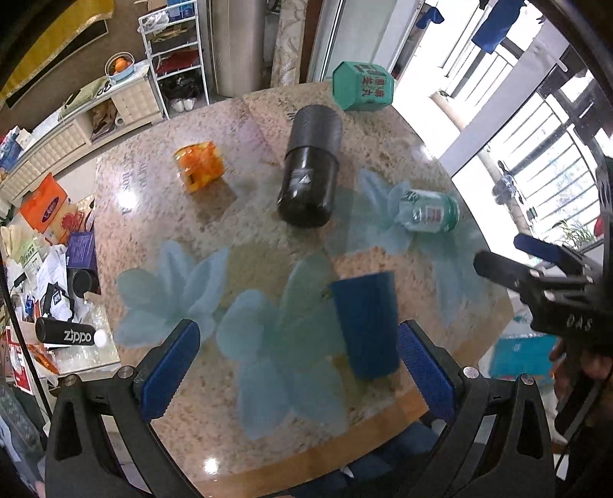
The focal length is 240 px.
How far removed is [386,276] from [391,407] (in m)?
0.193

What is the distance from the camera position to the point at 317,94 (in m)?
0.415

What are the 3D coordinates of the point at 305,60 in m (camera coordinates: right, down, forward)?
(0.023, -1.266, 1.150)

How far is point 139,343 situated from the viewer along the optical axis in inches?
9.45

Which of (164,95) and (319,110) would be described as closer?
(319,110)

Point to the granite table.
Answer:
[245,184]

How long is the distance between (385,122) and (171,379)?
52.8cm

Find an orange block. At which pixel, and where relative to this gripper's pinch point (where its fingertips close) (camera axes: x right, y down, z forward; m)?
(199, 165), offset (-0.129, -0.149, 0.134)

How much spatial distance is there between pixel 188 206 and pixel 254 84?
4.865 ft

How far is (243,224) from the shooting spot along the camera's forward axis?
0.308 metres

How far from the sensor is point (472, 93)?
1.466 meters

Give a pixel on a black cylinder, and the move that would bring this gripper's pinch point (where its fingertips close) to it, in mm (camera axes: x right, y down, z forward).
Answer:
(310,174), offset (11, -127, 130)

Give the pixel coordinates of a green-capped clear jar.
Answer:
[429,211]

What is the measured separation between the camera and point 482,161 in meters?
1.603

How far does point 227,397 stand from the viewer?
24.0 centimetres

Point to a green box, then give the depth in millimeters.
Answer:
[362, 86], 334 millimeters

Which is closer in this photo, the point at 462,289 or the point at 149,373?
the point at 149,373

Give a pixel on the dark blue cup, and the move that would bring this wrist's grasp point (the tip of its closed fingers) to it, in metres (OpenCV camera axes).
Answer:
[366, 324], offset (0.069, 0.038, 0.104)

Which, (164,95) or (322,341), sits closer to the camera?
(322,341)

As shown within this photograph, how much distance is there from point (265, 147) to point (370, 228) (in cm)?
21.0

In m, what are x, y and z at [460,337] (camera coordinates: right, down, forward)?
(0.257, 0.133, 0.300)

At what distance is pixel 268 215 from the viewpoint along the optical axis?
0.316 metres

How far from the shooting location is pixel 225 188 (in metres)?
0.321
